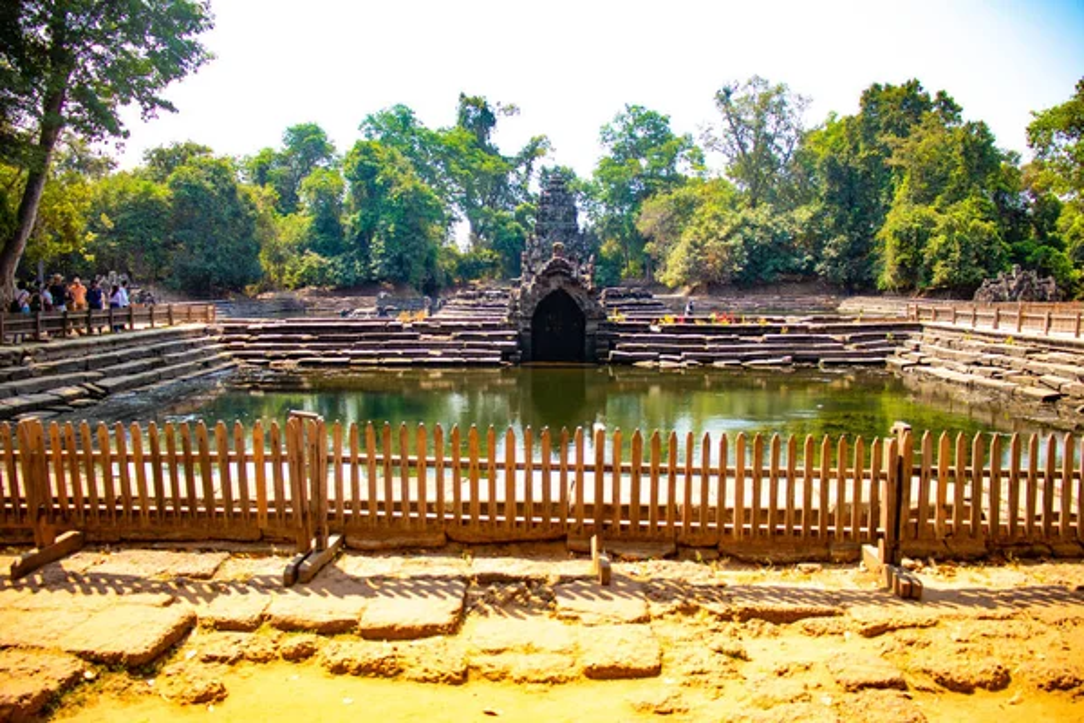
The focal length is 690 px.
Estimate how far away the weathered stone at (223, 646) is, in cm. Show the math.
Opposite edges: (195, 642), (249, 644)
Actual span ≈ 31.7 cm
Span in pixels = √((249 − 195)² + (644 − 642)²) = 54 px
Distance = focal length × actual span / span in pixels = 690 × 31.7 / 54 = 405.1 cm
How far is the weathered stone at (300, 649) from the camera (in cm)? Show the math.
Opposite edges: (277, 647), (319, 647)
Actual span ≈ 24.3 cm
Span in pixels = 319 − 277 = 42 px
Distance = focal length × actual span / span in pixels = 690 × 24.3 / 42 = 399.2 cm
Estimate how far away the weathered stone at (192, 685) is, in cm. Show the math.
Opposite edges: (156, 687), (226, 687)
Actual span ≈ 37.5 cm
Span in pixels = 226 − 156 = 70 px
Distance = focal length × actual span / span in pixels = 690 × 37.5 / 70 = 369.6 cm
